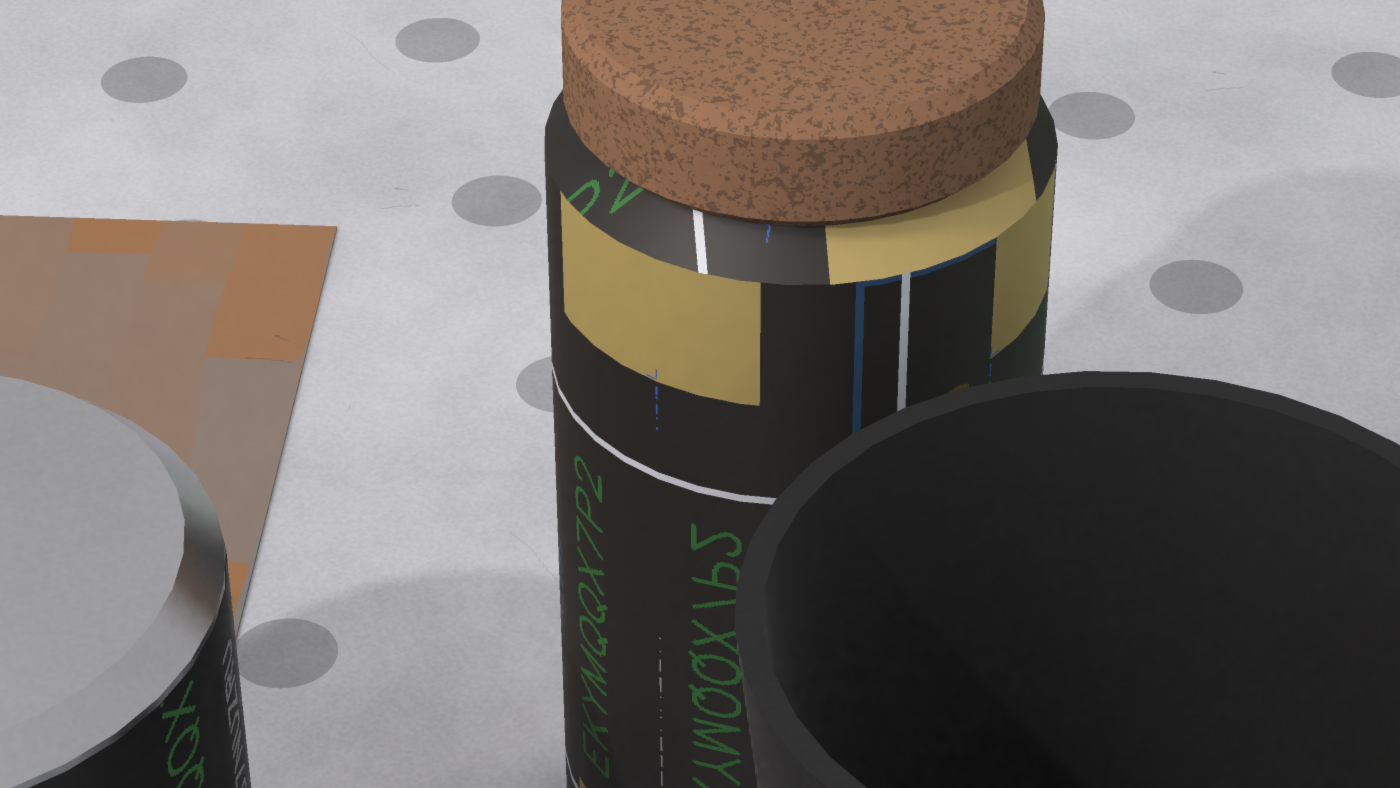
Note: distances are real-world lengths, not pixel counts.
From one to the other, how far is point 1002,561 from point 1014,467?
1.2cm

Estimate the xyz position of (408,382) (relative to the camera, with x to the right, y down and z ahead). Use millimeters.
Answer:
(-47, -2, 604)

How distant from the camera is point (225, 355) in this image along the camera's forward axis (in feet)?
1.999

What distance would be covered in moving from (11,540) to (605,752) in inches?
4.23

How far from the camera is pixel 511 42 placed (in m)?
0.687

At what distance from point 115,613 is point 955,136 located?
0.354ft

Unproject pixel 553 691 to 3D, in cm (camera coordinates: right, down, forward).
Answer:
(-2.1, 4.4, 54.5)

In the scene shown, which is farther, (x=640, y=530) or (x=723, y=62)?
(x=640, y=530)

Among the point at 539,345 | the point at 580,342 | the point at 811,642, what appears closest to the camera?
the point at 811,642

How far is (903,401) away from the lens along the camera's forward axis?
0.434 metres

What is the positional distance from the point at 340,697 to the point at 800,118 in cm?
16.4

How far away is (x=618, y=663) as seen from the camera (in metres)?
0.469

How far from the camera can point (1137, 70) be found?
67.8 centimetres

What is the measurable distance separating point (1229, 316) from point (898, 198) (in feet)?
0.687

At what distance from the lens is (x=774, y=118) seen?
413 mm

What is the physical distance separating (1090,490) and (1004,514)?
10 mm

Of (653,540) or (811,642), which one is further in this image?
(653,540)

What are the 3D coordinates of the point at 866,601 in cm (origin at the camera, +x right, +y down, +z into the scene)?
(1.9, 2.3, 41.6)

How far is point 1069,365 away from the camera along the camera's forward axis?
1.992 feet

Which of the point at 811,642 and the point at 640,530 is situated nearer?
the point at 811,642

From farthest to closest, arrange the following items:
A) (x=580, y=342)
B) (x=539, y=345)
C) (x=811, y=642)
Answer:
(x=539, y=345)
(x=580, y=342)
(x=811, y=642)

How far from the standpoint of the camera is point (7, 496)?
405 mm

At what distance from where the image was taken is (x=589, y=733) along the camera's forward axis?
48.4 cm
